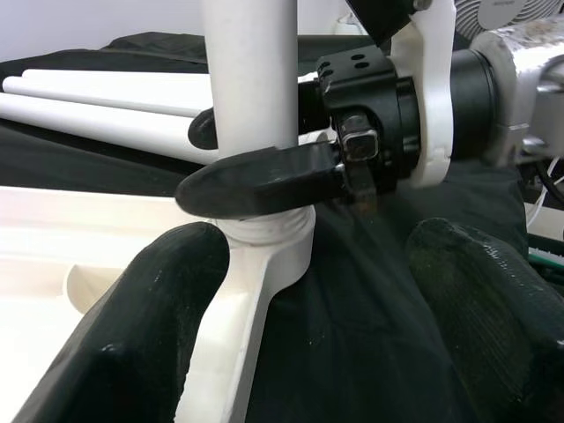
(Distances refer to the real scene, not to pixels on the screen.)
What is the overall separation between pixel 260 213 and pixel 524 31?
125 millimetres

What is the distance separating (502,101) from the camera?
14.0 cm

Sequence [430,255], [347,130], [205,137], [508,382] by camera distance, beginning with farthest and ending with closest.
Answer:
[205,137], [347,130], [430,255], [508,382]

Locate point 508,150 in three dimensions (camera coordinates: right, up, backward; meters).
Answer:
(0.091, 0.024, -0.148)

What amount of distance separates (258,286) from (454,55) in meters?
0.13

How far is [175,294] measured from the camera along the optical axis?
0.07 metres

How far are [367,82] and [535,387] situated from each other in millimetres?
115

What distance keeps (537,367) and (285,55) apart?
13.0 cm

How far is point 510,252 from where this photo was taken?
73 mm

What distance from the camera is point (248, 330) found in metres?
0.14

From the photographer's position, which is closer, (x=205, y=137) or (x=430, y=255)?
(x=430, y=255)

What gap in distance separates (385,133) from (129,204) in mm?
133

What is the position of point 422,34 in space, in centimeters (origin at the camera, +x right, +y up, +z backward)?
(4.7, 6.0, -12.3)

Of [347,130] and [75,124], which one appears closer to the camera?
[347,130]

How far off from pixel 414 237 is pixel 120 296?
7.4 centimetres

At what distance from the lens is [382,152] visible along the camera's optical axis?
0.473ft

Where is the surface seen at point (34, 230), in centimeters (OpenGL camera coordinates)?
(-14.3, -1.2, -20.2)

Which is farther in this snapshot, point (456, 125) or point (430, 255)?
point (456, 125)

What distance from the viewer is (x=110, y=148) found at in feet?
0.98

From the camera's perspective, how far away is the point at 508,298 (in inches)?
2.50

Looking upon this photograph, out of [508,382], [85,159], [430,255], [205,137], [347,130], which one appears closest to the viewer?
[508,382]

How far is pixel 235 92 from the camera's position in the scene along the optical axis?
0.15 metres

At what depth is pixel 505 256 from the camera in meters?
0.07
